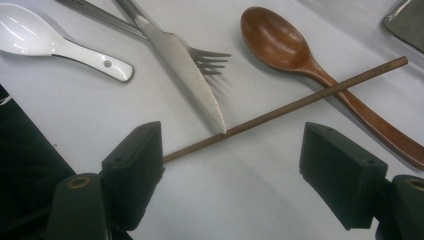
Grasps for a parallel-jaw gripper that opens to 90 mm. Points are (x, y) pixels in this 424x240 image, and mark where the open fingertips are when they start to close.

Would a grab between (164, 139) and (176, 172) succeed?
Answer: No

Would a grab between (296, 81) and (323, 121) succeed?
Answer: Yes

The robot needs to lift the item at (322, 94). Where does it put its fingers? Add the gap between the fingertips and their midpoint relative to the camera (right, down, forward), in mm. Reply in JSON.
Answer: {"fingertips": [[284, 92], [300, 124]], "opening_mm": 29, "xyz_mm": [64, -9, 172]}

